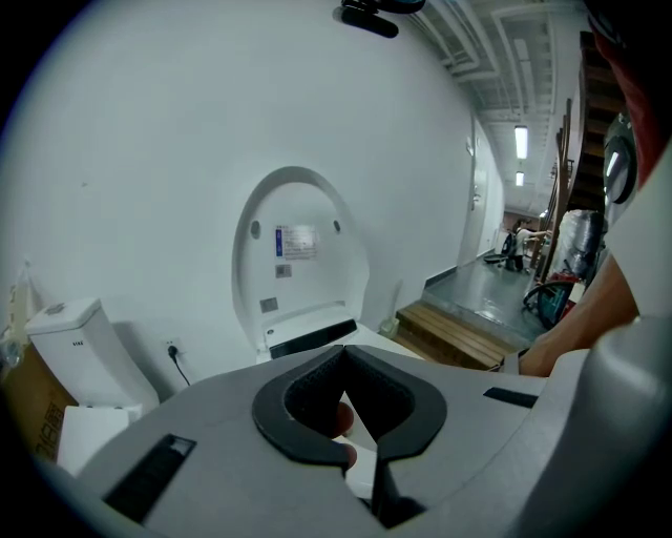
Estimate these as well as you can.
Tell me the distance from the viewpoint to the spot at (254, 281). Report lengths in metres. 0.433
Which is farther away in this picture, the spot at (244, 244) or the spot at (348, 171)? spot at (348, 171)
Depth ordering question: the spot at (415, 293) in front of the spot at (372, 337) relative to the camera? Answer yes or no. No
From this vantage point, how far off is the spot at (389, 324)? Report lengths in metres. 1.081
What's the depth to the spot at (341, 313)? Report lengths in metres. 0.586
